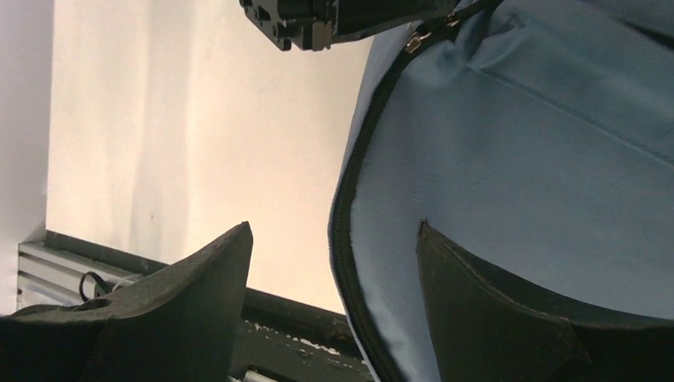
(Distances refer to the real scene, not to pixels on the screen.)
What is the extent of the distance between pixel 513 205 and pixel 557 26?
3.51 inches

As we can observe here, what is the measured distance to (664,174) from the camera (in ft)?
0.56

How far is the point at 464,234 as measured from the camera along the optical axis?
204mm

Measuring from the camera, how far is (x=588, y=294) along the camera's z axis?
0.18 meters

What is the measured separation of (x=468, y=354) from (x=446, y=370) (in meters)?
0.02

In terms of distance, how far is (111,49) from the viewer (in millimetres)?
456

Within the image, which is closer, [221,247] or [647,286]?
[221,247]

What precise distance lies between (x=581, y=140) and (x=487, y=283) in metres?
0.13

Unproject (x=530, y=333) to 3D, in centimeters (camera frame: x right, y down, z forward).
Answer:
(3.4, 2.5, 6.4)

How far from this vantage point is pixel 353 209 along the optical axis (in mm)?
207

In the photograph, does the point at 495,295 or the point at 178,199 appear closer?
the point at 495,295

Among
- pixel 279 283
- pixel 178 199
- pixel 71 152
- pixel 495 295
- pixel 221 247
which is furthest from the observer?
pixel 71 152

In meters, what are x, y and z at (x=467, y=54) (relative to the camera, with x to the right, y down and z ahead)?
(0.071, -0.074, 0.200)

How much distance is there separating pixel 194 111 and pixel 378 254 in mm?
285

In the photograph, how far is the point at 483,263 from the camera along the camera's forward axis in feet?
0.34

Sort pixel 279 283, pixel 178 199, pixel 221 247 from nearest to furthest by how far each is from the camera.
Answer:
pixel 221 247 < pixel 279 283 < pixel 178 199

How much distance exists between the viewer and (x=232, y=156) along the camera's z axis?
0.37 meters

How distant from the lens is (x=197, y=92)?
390mm

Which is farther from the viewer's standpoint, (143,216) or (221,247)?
(143,216)

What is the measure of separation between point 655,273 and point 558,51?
113mm

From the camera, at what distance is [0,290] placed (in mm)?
550

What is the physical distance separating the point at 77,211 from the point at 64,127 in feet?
0.39

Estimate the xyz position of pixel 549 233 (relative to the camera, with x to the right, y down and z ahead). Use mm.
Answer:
(110, 22, 190)
